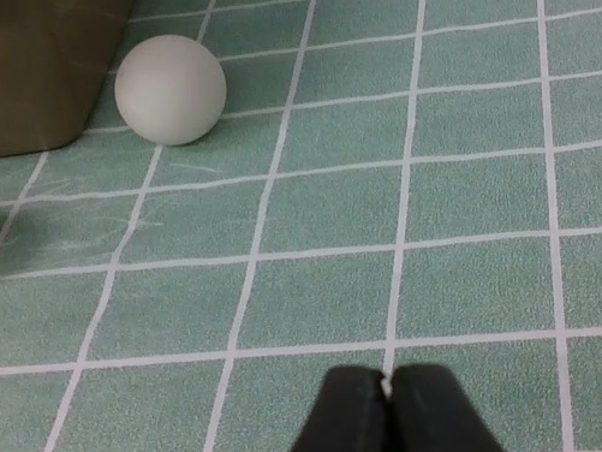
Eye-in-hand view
How far is the spot at pixel (419, 354) from where the picture was taken? Use cm.
Close to 30.0 cm.
How far is the spot at pixel (362, 261) from the spot at pixel (514, 76)? Use cm.
About 10.0 cm.
The spot at pixel (454, 433) — depth? Use cm.
The camera is 9.8 cm from the spot at pixel (454, 433).
From this vantage point, how far off is the spot at pixel (119, 380)? Use cm.
Maybe 32.2 cm.
checking depth order, the spot at pixel (362, 261) or the spot at pixel (514, 76) nearer the camera?
Should be the spot at pixel (362, 261).
